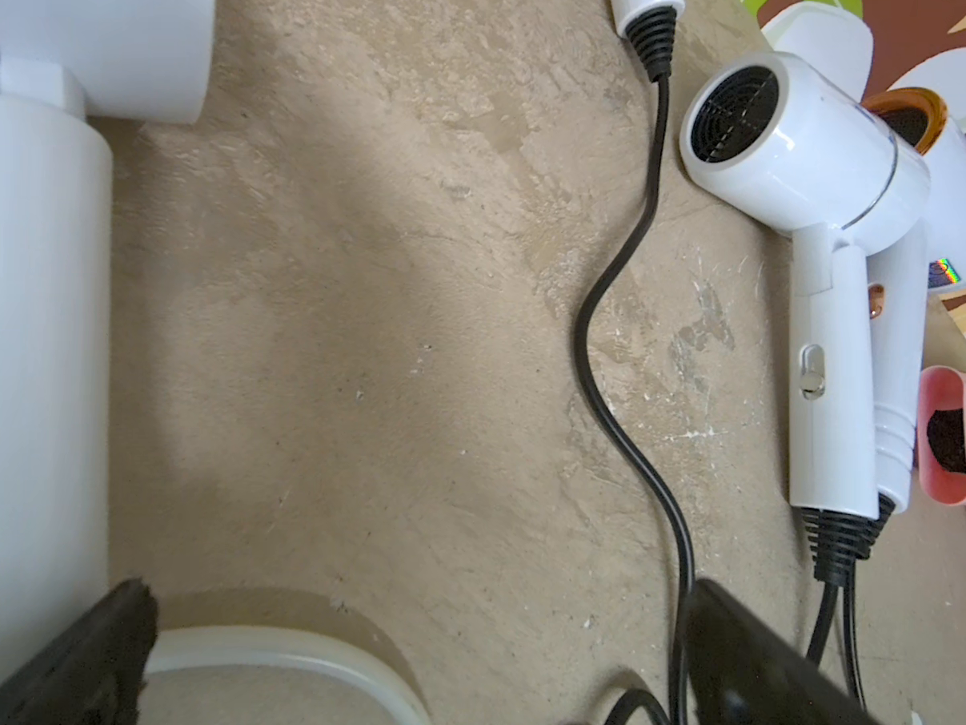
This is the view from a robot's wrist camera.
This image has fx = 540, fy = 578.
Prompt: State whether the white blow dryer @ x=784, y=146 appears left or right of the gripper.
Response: right

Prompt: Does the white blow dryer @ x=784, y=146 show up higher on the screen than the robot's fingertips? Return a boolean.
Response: true

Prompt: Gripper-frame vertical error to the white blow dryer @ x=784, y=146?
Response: up 1.6 in

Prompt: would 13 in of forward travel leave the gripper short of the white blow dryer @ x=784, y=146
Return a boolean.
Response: false

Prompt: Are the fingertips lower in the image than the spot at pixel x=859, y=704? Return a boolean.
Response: false

